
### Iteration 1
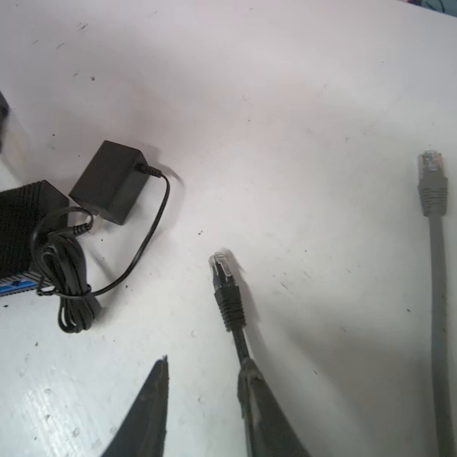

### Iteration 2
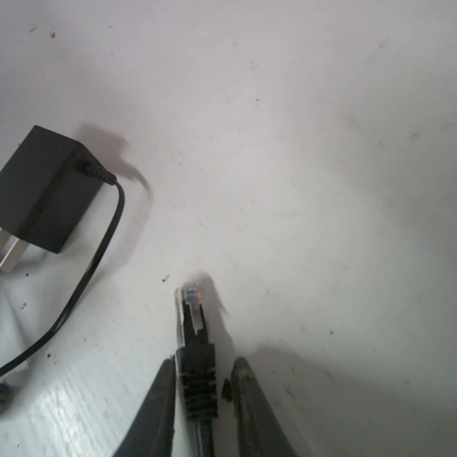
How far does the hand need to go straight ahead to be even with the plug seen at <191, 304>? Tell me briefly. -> Around 1.9 centimeters to go.
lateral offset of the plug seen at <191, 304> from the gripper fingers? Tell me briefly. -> I'd say 0.4 centimeters to the left.
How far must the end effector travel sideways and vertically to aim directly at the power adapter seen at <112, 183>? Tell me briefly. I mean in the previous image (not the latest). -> That's 6.1 centimeters to the left and 3.1 centimeters up.
